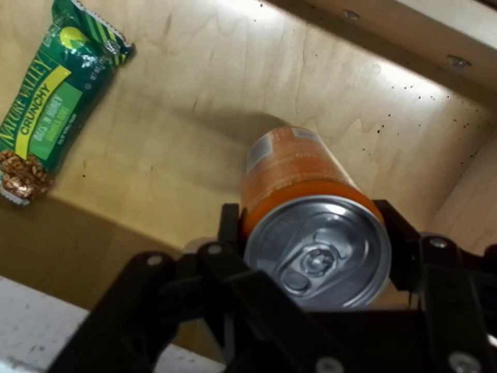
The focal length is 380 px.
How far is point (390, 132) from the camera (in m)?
0.25
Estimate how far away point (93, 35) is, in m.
0.23
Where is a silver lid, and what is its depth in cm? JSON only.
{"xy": [318, 245], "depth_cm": 14.1}
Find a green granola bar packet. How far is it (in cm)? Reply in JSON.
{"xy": [83, 51], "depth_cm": 22.5}
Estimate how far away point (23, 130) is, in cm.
23.9
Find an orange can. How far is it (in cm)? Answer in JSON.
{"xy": [295, 170], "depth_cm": 15.4}
